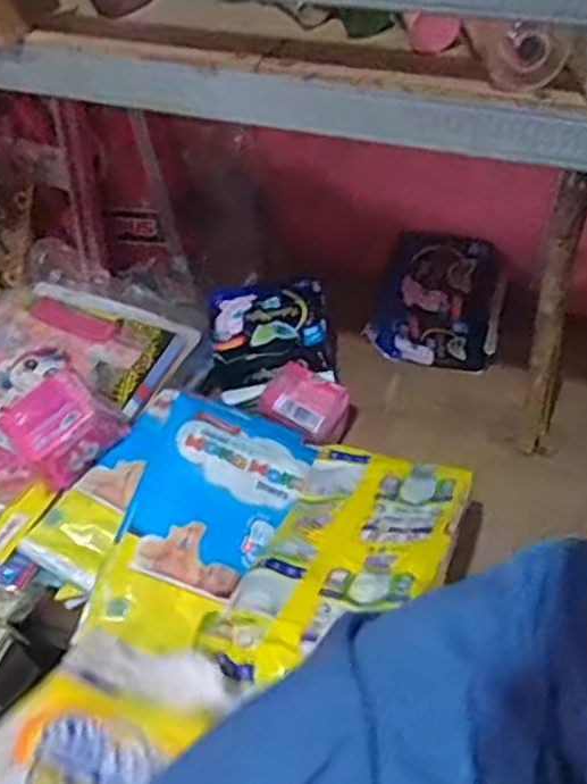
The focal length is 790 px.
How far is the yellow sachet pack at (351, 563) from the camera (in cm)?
56.4
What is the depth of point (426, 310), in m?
0.827
